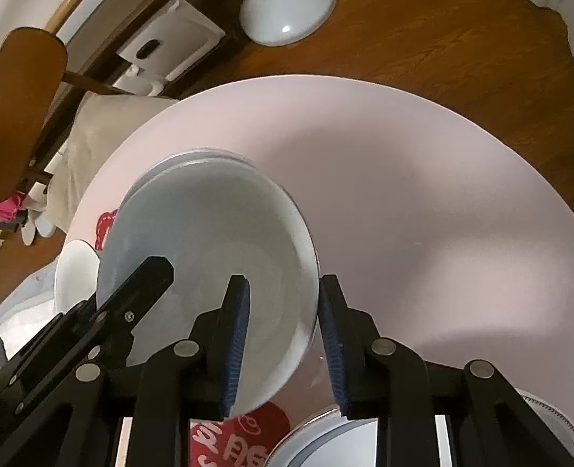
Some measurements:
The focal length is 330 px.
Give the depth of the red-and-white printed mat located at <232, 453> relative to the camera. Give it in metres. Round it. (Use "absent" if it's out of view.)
0.22 meters from the camera.

